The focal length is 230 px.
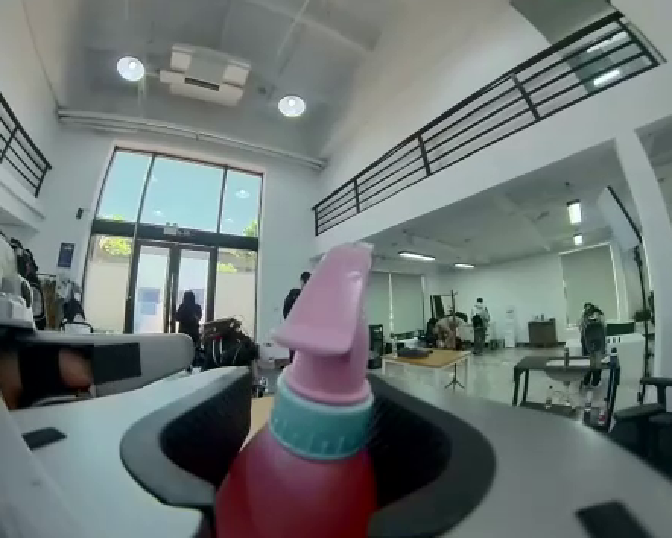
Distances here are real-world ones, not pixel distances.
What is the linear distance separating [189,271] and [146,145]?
2940 mm

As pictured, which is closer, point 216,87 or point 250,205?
point 216,87

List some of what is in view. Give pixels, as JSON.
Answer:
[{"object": "spray bottle", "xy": [295, 482]}]

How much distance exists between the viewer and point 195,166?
427.9cm

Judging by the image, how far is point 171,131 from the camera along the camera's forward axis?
3.56 m

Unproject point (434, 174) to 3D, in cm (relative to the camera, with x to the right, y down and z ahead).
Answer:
(122.3, -115.2, 262.5)

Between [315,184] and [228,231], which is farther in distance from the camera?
[315,184]

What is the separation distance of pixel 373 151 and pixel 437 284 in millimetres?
5062

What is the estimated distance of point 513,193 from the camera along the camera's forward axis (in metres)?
2.56

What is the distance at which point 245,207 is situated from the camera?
15.660 feet

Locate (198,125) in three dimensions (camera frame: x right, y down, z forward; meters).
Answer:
(-2.878, -3.084, 3.875)

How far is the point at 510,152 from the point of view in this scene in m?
1.86

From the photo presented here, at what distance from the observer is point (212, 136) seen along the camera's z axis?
3.95 meters

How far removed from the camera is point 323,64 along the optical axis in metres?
3.68

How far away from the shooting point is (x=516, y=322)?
577.6cm

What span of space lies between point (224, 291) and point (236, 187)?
92.36 inches

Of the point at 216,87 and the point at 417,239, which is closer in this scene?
the point at 216,87

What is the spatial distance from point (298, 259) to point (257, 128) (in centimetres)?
323.7
